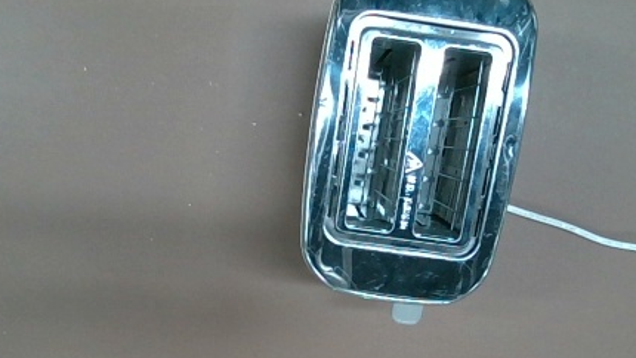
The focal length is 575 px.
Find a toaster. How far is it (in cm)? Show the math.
Position in the image: (420, 194)
Edge pixels: (310, 122), (519, 142)
Size in the image = √((519 - 310)² + (142 - 122)²) = 210 px
Actual size ≈ 15.6 cm
Depth = focal length · actual size / size in the image = 575 · 15.6 / 210 = 42.7 cm
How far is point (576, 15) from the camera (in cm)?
57.3
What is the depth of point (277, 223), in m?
0.615
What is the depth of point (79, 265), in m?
0.623
